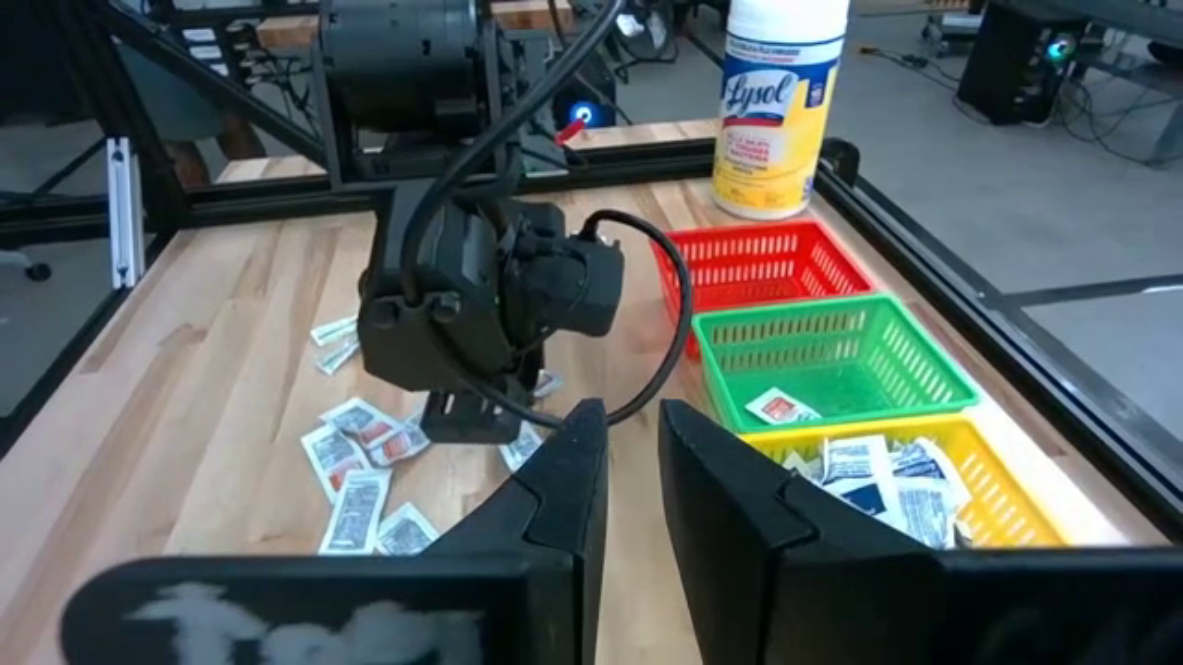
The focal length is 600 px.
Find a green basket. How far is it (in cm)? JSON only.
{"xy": [840, 350], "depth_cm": 45.8}
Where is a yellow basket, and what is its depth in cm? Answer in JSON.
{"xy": [1004, 519], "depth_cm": 31.5}
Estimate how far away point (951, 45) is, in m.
3.63
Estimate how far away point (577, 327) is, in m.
0.34
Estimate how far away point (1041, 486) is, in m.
0.37
